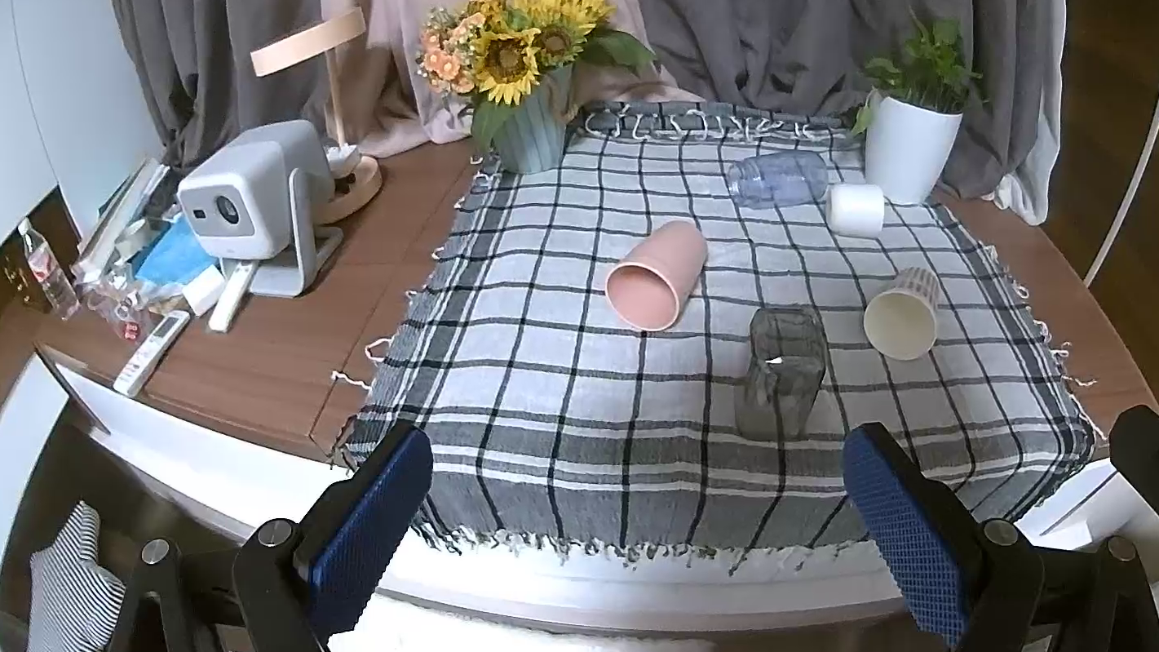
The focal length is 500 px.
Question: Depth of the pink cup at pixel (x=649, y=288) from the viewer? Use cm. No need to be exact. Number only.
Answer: 47

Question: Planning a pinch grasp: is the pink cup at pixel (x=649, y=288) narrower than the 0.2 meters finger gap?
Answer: Yes.

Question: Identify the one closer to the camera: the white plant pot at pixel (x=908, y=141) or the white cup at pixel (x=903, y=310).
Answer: white cup

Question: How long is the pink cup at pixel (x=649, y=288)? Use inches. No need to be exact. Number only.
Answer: 5

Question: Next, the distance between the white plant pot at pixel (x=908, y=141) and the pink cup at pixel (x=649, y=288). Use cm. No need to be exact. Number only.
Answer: 43

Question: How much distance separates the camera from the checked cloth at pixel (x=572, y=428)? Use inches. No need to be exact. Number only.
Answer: 16

